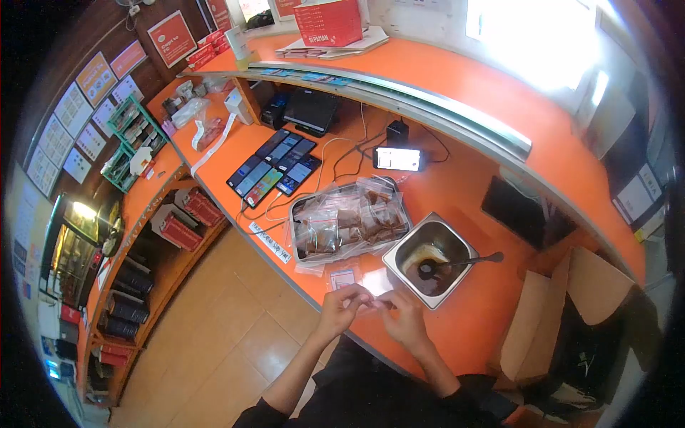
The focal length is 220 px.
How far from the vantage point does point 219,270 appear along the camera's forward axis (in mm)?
1543

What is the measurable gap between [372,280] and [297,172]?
0.44m

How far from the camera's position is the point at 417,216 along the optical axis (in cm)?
55.5

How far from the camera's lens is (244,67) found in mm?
611

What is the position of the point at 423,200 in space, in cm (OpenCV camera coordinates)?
(21.6, -5.8, 58.9)

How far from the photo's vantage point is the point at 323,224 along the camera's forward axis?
54.3 cm

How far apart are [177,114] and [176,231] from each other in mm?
923

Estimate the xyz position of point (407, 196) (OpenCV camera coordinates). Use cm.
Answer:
(17.1, -7.0, 59.8)

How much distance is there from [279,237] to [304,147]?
35.5 cm

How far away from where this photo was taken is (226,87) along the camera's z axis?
114.8cm

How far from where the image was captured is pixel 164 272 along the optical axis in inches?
54.47

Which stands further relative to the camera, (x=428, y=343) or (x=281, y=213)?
(x=281, y=213)

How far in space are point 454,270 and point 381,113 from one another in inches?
23.92

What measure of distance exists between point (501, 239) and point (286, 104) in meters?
0.93

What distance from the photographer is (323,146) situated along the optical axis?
74.5 cm

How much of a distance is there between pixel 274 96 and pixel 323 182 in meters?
0.50

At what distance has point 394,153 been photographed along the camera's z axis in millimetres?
636

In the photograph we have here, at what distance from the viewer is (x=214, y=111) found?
126.9 centimetres

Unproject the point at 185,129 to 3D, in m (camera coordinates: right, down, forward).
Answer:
(-1.122, -0.647, 1.127)
